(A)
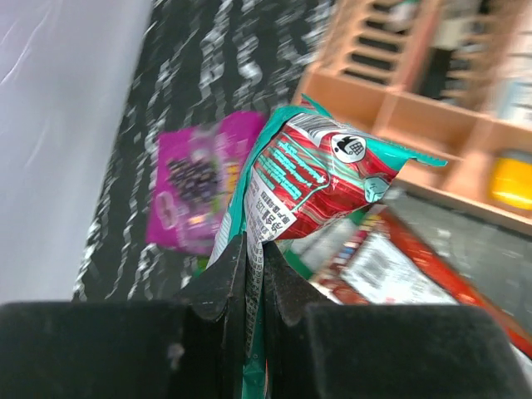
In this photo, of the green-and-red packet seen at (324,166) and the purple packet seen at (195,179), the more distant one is the purple packet.
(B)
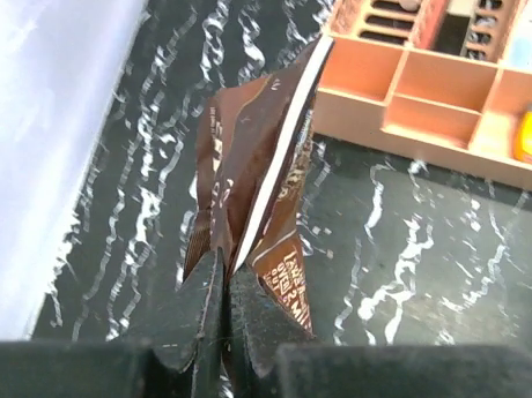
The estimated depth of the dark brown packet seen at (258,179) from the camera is 13.3 cm.
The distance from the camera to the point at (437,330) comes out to 41.7 cm.
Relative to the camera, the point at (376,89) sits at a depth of 49.5 cm.
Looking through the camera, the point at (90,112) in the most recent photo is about 57.4 cm away.
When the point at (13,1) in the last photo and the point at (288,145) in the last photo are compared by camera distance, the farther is the point at (13,1) in the last photo.
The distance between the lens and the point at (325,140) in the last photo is 50.5 cm.
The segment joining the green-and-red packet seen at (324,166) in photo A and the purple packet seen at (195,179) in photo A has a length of 24.9 cm.
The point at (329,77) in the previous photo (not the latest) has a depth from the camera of 31.4 cm.
